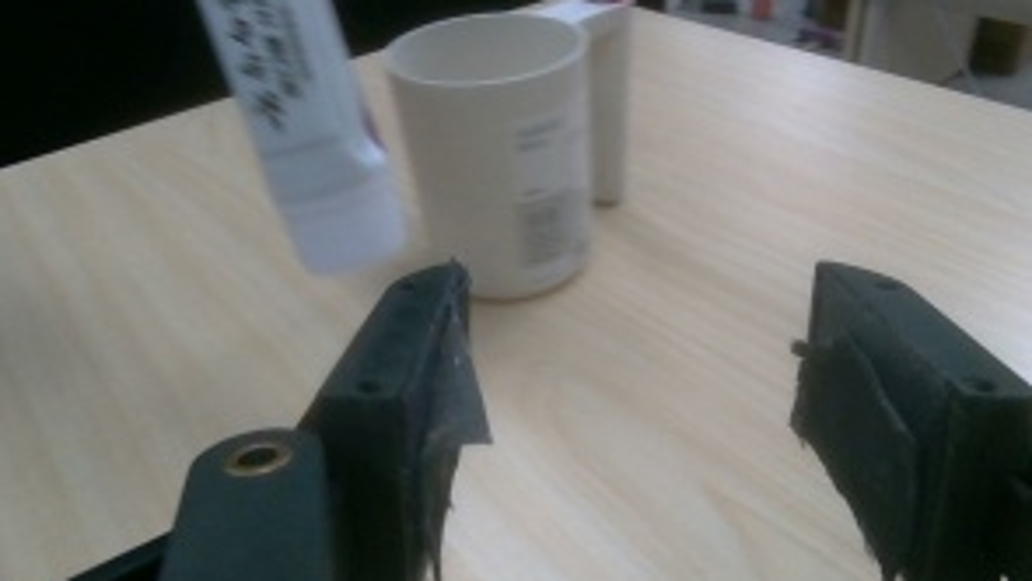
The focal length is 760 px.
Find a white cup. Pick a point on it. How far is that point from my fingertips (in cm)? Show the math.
Where the fingertips would meet: at (628, 313), depth ≈ 11.2 cm
White cup: at (495, 166), depth ≈ 27.3 cm
Ahead = object depth − fingertip depth = 27.3 − 11.2 = 16.1 cm
Right of the fingertips ≈ -3.5 cm
Down from the fingertips ≈ -4.3 cm
Total distance = √(ahead² + right² + down²) = √(16.1² + (-3.5)² + (-4.3)²) = 17.0 cm
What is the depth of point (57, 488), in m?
0.245
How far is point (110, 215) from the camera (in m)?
0.390
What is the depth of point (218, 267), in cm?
34.6
